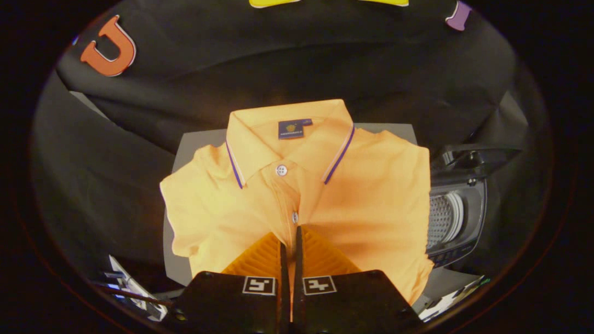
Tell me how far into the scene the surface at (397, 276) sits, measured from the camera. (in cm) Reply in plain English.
The distance from the camera to the surface at (397, 276) is 12.8 cm.

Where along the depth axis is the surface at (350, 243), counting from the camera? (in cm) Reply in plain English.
The surface at (350, 243) appears at a camera distance of 15.1 cm.

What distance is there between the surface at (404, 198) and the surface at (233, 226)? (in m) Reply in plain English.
In the real scene, the surface at (404, 198) and the surface at (233, 226) are separated by 0.191 m, point to point.

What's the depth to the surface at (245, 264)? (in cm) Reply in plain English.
The surface at (245, 264) is at a depth of 8.8 cm.

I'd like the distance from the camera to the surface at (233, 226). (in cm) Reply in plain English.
The surface at (233, 226) has a depth from the camera of 17.4 cm.

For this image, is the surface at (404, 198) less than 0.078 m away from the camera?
No.

